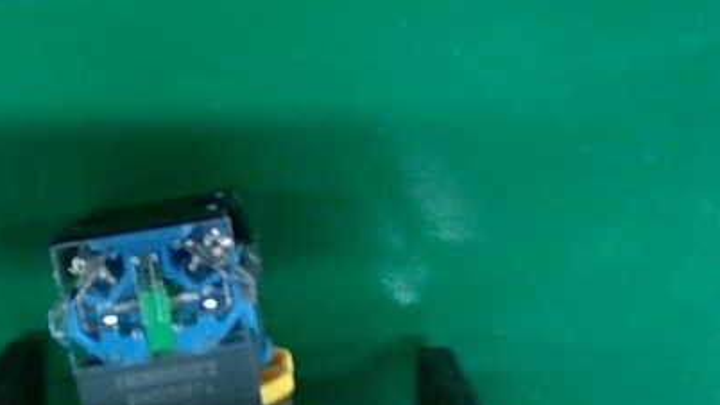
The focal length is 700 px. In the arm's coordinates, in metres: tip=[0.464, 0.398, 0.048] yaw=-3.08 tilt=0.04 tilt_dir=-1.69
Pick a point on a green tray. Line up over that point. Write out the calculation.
Green tray: pixel (570, 174)
Spot straight below the gripper: (236, 368)
Offset right in the picture ≈ 0.072 m
Offset up in the picture ≈ 0.048 m
Picture right, in the arm's axes = (cos(yaw), sin(yaw)) = (cos(-3.08), sin(-3.08)) = (-0.998, -0.062)
Picture up, in the arm's axes = (-sin(yaw), cos(yaw)) = (0.062, -0.998)
Move = offset right × picture right + offset up × picture up = 0.072 × (-0.998, -0.062) + 0.048 × (0.062, -0.998) = (-0.069, -0.052) m
Goal = tip + move = (0.464, 0.398) + (-0.069, -0.052) = (0.395, 0.346) m
Length of the move = √((-0.069)² + (-0.052)²) = 0.086 m
Already lined up (within 0.02 m)? 0.086 ≥ 0.02, so no
